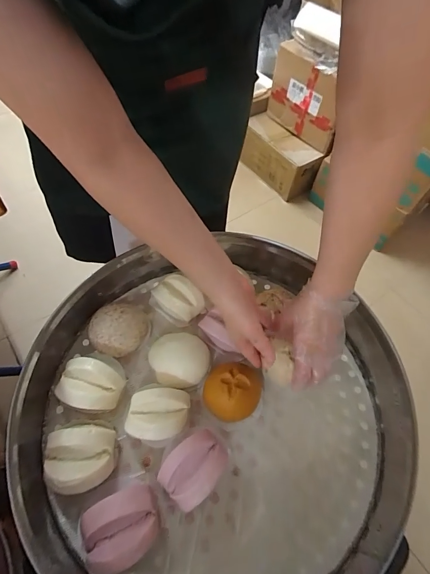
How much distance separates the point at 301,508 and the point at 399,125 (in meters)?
0.46

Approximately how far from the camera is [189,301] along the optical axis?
0.53 meters

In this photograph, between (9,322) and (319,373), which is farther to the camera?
(9,322)

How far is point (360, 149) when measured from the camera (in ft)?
1.03

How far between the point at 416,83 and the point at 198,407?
454 mm

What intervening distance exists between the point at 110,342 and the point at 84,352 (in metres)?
0.07

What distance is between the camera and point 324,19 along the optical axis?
1.14 metres

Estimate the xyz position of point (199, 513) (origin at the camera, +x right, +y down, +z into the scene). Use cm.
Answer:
(-2.1, 29.4, 41.8)

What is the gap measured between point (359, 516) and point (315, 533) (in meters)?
0.06

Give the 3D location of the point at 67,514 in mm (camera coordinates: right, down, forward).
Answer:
(-185, 283, 401)

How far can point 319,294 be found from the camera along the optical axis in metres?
0.41

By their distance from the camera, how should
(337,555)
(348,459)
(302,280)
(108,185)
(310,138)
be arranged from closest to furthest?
1. (108,185)
2. (337,555)
3. (348,459)
4. (302,280)
5. (310,138)

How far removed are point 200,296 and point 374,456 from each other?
35.0cm

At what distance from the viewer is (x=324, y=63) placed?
1129 mm

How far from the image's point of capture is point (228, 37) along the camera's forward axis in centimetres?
43.0

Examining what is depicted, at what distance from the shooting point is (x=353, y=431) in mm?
478

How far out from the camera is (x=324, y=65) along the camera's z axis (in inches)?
44.30

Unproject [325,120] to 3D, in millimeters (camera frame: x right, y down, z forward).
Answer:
(427, -644, 1245)

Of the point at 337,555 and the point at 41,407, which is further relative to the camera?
the point at 41,407

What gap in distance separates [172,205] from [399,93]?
9.20 inches

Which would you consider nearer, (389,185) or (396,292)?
(389,185)

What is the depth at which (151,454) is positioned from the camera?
454 millimetres

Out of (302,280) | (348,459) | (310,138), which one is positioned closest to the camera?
(348,459)
